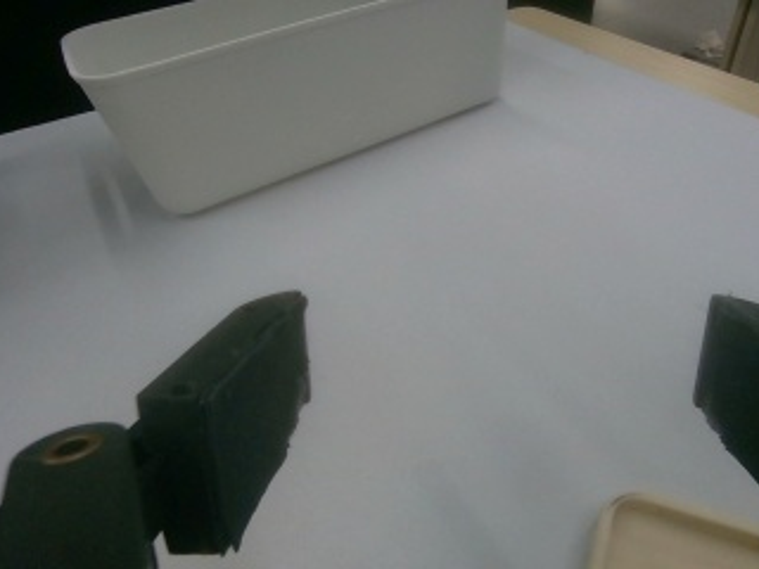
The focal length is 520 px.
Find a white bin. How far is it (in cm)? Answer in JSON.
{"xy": [243, 88], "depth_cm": 29.3}
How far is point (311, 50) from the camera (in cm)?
30.2
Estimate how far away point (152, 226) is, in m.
0.318
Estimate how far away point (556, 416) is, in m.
0.213
